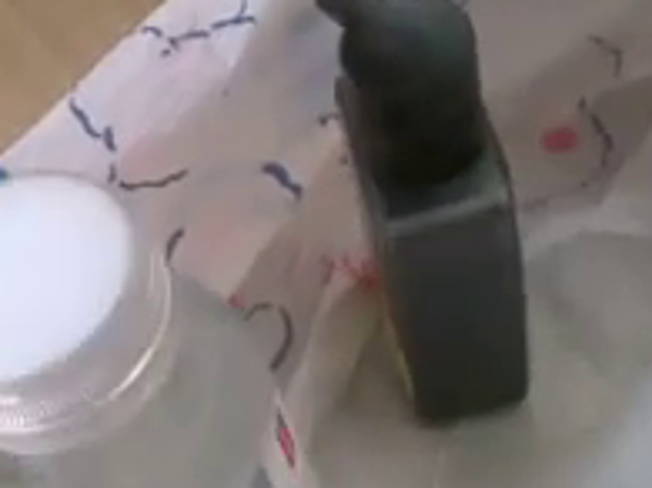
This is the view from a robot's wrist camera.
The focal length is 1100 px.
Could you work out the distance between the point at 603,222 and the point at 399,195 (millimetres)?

Looks like 105 millimetres.

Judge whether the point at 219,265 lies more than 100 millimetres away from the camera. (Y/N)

Y

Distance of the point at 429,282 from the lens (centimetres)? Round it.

The depth is 30 centimetres.

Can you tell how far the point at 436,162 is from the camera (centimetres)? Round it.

About 28 centimetres.

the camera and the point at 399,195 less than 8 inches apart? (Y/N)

N

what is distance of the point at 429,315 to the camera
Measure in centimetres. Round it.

31 centimetres, roughly.

